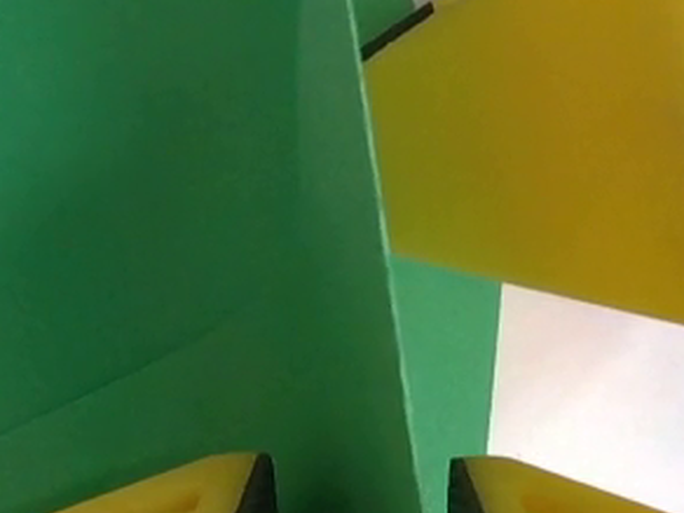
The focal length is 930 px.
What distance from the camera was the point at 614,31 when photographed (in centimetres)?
6.1

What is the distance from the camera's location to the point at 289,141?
0.422ft

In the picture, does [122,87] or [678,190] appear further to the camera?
[122,87]

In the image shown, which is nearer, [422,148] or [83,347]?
[422,148]

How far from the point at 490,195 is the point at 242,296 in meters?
0.052

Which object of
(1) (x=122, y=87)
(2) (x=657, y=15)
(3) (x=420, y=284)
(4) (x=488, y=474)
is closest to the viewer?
(2) (x=657, y=15)

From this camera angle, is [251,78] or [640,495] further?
[640,495]

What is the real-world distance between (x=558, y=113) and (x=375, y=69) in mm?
18

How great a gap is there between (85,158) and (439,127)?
0.174 feet

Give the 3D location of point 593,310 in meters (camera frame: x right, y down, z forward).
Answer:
(0.044, 0.009, 0.162)

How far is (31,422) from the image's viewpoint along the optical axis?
0.322ft

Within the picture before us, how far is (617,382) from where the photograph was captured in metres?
0.160

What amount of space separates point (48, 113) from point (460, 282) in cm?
6.6

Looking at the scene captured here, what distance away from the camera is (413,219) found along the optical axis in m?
0.078

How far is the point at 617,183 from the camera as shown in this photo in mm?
64

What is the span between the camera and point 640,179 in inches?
2.48

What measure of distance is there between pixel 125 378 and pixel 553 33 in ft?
0.210

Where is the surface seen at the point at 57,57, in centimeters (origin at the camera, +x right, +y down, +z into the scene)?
(-3.5, -2.4, 11.1)

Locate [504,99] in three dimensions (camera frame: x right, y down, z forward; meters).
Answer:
(0.012, -0.012, 0.069)

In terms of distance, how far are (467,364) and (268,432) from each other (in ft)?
0.136

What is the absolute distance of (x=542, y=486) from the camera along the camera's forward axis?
0.084 metres

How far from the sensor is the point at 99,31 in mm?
116

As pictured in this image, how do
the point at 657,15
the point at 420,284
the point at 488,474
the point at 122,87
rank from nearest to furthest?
the point at 657,15, the point at 488,474, the point at 122,87, the point at 420,284
